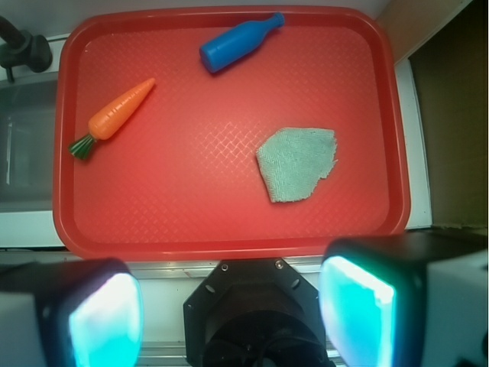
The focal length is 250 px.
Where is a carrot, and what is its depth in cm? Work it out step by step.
Pixel: (118, 115)
Endpoints: (73, 155), (149, 79)
Apparent size = sqrt((149 - 73)^2 + (155 - 79)^2) = 107 px
Actual size ≈ 12.3 cm
Depth = focal length * actual size / apparent size = 250 * 12.3 / 107 = 28.7 cm
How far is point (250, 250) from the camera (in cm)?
26.8
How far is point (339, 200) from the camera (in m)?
0.29
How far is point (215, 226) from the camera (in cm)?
28.5
